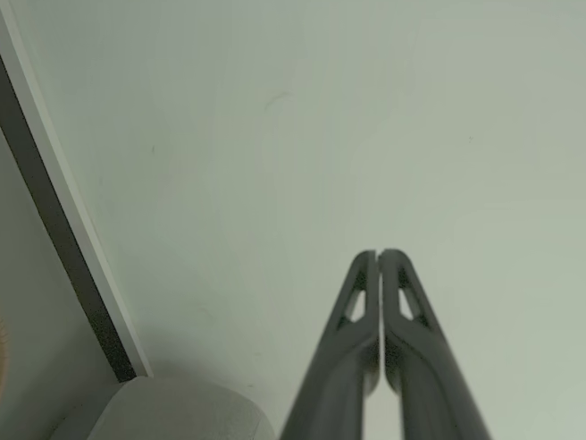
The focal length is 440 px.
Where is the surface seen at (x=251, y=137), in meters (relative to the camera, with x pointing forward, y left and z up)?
(0.587, 0.051, 0.108)

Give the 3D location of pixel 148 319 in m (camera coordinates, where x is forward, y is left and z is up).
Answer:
(0.803, 0.245, -0.173)

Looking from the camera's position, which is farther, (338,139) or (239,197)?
(239,197)

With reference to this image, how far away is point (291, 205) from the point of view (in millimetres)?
630

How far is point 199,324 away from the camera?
79.1cm

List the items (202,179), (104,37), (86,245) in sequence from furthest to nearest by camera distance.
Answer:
(86,245), (202,179), (104,37)

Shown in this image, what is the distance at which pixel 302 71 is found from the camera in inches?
20.89

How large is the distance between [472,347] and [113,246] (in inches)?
24.12

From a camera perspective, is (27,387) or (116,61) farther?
(27,387)

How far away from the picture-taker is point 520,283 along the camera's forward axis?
632 mm

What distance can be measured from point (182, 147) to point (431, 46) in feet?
1.132

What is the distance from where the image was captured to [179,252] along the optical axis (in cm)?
71.2

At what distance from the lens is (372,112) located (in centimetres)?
53.9

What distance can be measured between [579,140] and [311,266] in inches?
16.41

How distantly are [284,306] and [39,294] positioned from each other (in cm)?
36.3

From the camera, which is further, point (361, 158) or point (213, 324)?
point (213, 324)

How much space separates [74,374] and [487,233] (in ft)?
2.319

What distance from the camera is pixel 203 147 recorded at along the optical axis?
60.9 cm

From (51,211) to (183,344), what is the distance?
310mm

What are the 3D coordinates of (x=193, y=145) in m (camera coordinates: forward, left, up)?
(0.610, 0.128, 0.099)

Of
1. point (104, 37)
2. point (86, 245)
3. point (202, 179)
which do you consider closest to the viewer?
point (104, 37)

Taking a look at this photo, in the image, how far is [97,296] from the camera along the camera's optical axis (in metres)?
0.782

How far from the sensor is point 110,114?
0.610 m
